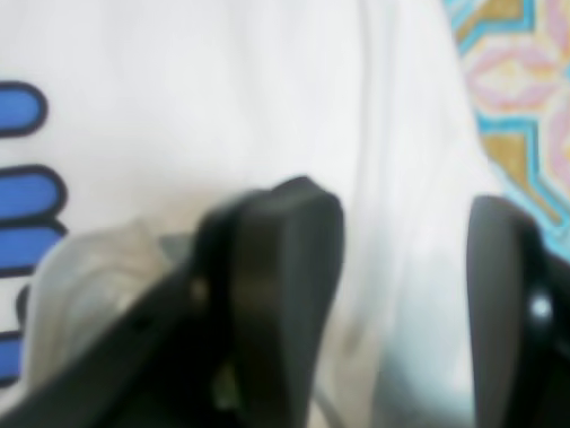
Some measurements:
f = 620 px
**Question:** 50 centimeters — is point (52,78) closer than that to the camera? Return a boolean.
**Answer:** true

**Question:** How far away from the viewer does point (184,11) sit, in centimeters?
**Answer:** 23 centimeters

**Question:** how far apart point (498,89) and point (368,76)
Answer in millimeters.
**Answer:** 46 millimeters

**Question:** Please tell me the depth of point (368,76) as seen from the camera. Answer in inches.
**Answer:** 9 inches

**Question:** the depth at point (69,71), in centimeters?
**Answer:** 24 centimeters

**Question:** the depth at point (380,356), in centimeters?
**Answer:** 21 centimeters

